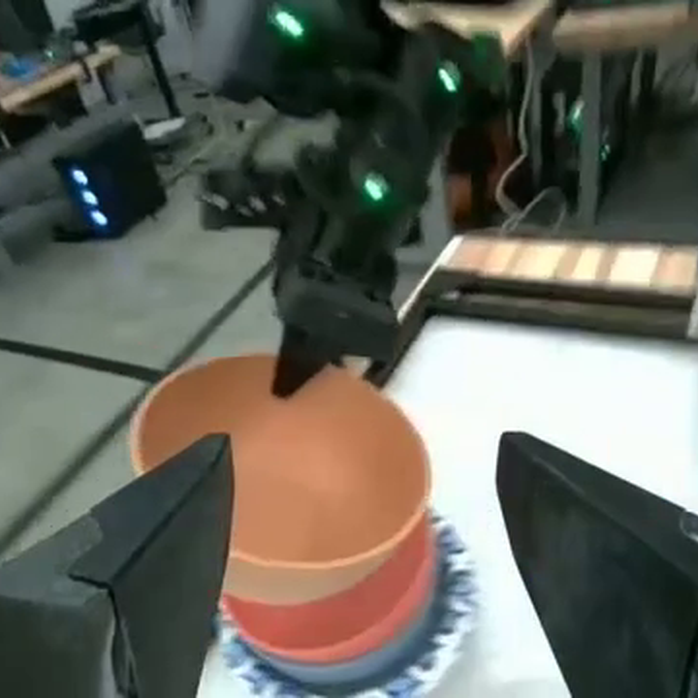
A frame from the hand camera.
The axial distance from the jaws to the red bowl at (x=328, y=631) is 0.20 m.
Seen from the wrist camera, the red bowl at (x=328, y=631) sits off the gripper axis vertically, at 0.23 m down.
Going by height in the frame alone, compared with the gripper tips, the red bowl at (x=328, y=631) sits lower.
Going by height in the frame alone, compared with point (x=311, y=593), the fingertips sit higher.
